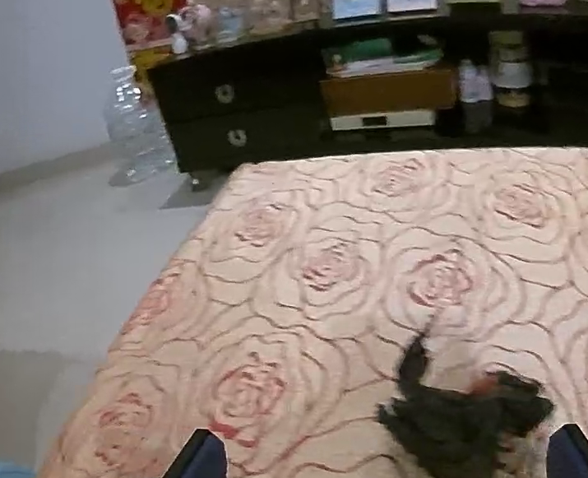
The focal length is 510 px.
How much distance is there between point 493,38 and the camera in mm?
1270

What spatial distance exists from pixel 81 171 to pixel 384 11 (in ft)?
5.406

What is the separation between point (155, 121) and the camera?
188.6 cm

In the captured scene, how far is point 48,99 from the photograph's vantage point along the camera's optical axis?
2.197 metres

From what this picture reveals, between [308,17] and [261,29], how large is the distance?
0.483 feet

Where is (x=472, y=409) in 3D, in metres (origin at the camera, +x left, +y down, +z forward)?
(-0.083, 0.080, 0.219)

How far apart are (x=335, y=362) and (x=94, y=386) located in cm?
20.2

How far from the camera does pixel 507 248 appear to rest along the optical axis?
1.296 feet

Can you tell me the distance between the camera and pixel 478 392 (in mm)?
225

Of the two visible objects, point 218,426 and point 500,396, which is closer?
point 500,396

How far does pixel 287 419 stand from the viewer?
309 millimetres

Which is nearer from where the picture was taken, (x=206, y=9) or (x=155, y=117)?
(x=206, y=9)

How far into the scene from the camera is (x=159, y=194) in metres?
1.733

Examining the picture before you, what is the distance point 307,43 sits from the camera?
130.0 cm

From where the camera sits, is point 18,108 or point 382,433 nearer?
point 382,433

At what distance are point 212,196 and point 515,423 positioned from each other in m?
1.433

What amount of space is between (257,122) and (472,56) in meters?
0.642

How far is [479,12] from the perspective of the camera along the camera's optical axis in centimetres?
110.5

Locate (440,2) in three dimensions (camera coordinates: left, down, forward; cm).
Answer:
(-34.9, -62.6, 118.7)

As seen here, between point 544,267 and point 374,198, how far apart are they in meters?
0.198

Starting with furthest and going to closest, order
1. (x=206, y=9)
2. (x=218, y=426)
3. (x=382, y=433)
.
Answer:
(x=206, y=9) > (x=218, y=426) > (x=382, y=433)

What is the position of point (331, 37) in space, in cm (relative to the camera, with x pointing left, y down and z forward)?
(-8.2, -53.6, 127.6)

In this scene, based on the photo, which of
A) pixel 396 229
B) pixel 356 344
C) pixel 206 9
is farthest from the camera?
pixel 206 9
